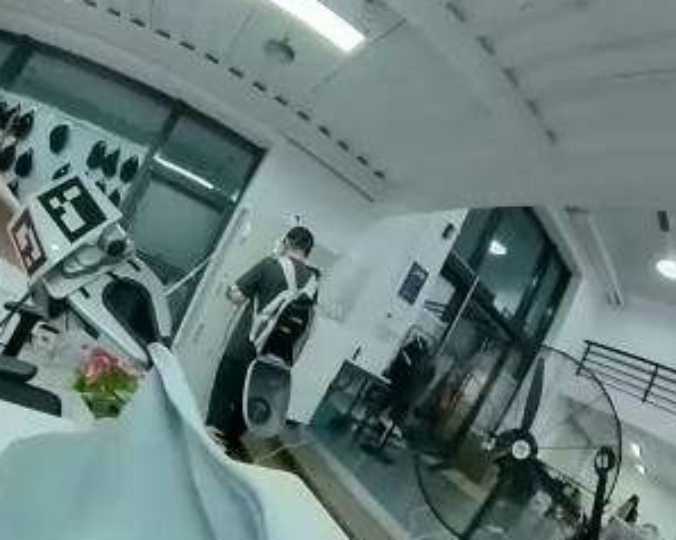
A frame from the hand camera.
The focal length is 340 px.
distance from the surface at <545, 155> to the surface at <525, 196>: 0.33 metres.
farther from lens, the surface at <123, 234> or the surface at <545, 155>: The surface at <545, 155>.
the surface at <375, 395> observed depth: 3.87 metres.
